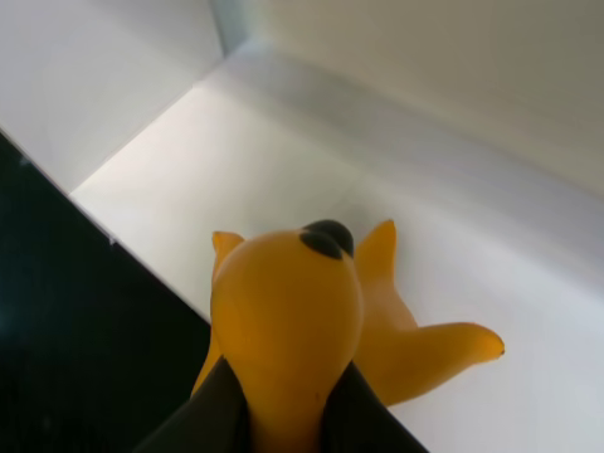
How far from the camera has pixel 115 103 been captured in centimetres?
28.0

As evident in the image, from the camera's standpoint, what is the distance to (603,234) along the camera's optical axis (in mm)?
245

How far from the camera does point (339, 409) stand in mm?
72

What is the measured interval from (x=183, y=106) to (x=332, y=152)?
0.427ft

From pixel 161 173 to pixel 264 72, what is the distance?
0.12 metres

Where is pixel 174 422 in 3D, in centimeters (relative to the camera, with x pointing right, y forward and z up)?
(-2.0, 6.2, -3.1)

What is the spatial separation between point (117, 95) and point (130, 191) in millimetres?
69

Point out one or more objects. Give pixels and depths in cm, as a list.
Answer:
- shelf (525, 264): 23.8 cm
- orange toy (292, 316): 7.8 cm

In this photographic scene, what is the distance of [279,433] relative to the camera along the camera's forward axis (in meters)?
0.07

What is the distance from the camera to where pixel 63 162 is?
0.27 metres

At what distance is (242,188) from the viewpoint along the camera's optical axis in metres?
0.28

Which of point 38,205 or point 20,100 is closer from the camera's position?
point 20,100

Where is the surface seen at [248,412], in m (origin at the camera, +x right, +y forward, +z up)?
(-0.010, 0.076, -0.035)

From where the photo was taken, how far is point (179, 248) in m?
0.26

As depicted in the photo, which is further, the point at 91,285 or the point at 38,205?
the point at 38,205

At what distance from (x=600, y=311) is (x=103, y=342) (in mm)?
333

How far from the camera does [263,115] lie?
310 mm

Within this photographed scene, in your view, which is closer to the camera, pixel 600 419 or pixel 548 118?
pixel 600 419
